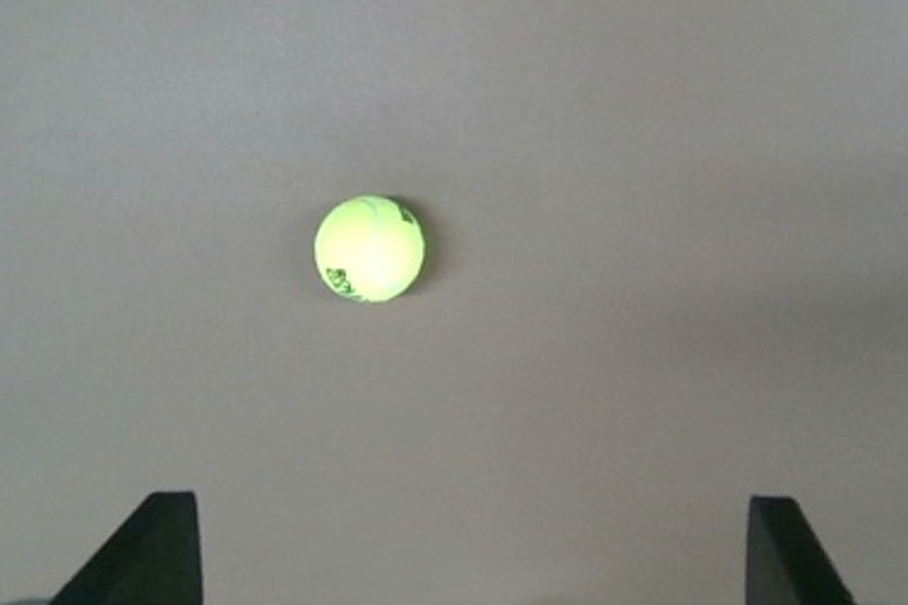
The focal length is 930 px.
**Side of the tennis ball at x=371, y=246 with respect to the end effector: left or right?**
Left.

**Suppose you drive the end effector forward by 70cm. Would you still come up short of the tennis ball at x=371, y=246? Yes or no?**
No.

